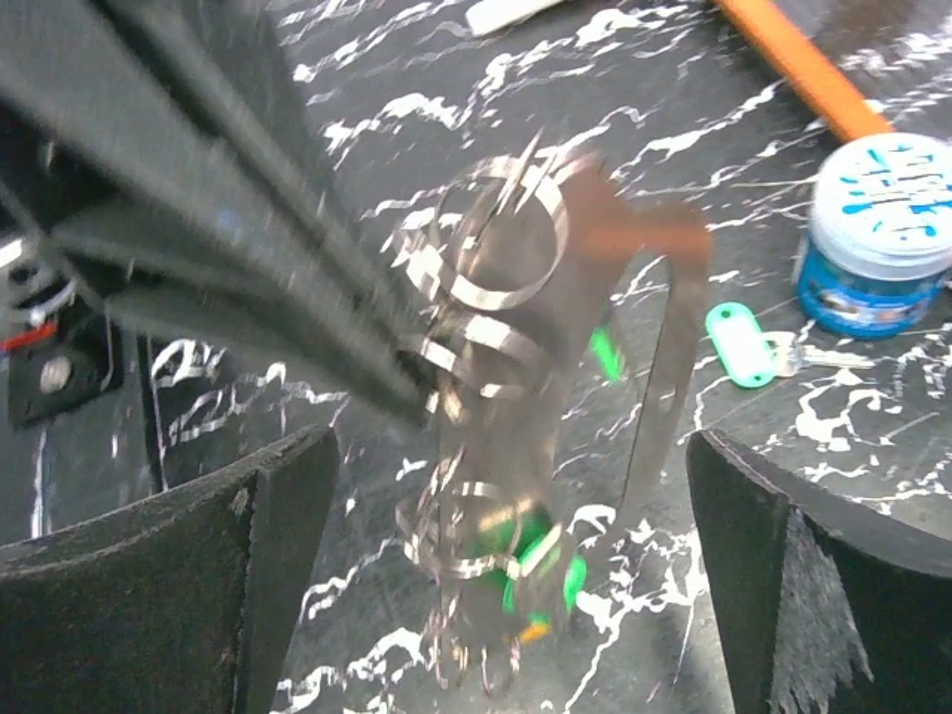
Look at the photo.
(1) Find the distance between the blue-and-white can and the camera.
Solution: 25.8 cm.
(2) Before I pick it up, is the green tag at (740, 345) wider than 3.6 cm? Reply YES or NO.
Solution: NO.
(3) Could you tell me how far apart the green tag at (740, 345) and the blue-and-white can at (897, 208) really are?
Solution: 9.1 cm.
